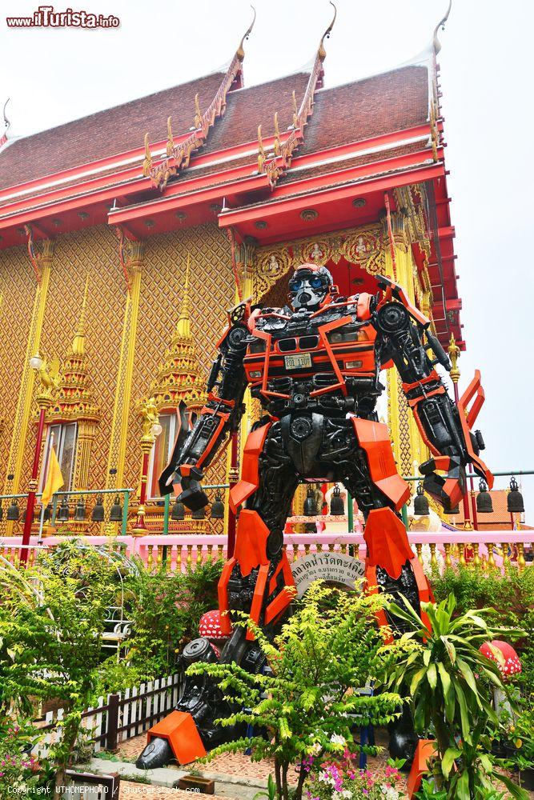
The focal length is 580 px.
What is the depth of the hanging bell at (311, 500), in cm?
702.3
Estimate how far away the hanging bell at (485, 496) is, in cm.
622.7
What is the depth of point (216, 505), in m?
7.70
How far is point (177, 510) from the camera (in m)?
7.90
